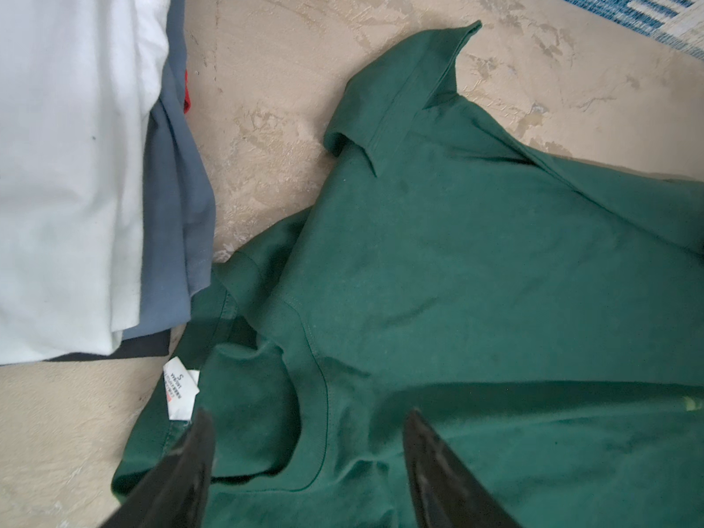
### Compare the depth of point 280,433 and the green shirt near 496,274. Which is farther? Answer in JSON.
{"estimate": "green shirt near 496,274"}

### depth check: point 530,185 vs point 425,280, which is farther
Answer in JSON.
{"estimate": "point 530,185"}

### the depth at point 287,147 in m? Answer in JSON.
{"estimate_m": 0.238}

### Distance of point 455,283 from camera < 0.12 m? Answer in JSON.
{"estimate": false}

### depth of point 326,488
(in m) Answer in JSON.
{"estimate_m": 0.221}

